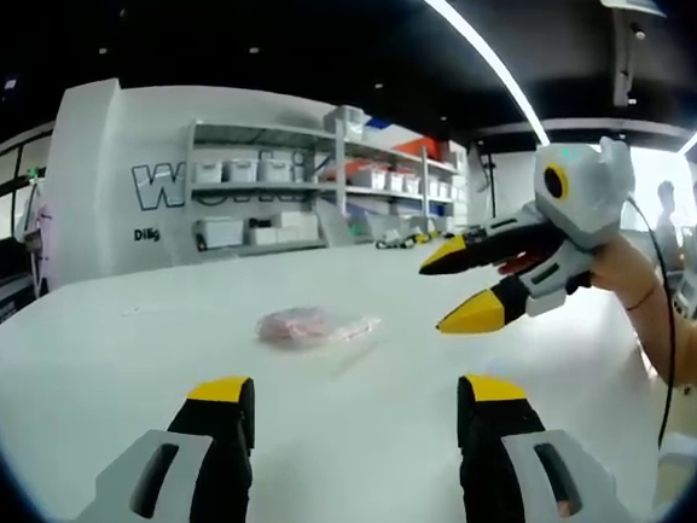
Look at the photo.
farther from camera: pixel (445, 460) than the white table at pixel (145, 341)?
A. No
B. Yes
A

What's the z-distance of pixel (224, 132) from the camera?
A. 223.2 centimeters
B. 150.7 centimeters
A

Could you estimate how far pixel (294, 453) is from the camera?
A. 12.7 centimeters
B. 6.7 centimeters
A

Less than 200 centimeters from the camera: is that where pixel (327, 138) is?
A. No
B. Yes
A

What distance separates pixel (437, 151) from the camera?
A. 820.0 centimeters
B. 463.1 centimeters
B

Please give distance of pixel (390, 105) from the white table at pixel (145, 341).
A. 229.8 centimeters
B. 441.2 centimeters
B

